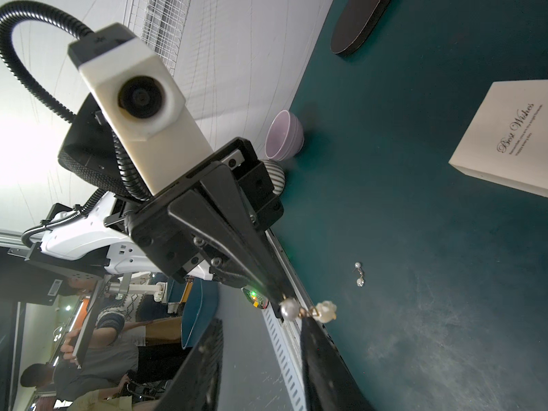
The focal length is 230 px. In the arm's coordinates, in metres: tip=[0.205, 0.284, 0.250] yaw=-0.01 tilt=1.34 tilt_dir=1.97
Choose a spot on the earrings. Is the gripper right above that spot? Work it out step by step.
Earrings: pixel (290, 309)
Where the gripper would land: (503, 361)
Gap right in the picture ≈ 0.011 m (measured in the arm's xy plane; from this camera angle, the point appears left of the landing spot)
Gap up in the picture ≈ 0.007 m
Picture right, in the arm's axes = (cos(yaw), sin(yaw)) = (cos(-0.01), sin(-0.01)) = (1.000, -0.010)
Picture up, in the arm's axes = (-sin(yaw), cos(yaw)) = (0.010, 1.000)
Move = gap right * picture right + gap up * picture up = 0.011 * (1.000, -0.010) + 0.007 * (0.010, 1.000) = (0.011, 0.007) m
Goal = tip + move = (0.205, 0.284) + (0.011, 0.007) = (0.216, 0.291) m
Distance to move = sqrt(0.011^2 + 0.007^2) = 0.013 m
Lined up (within 0.02 m)? 0.013 < 0.02, so yes
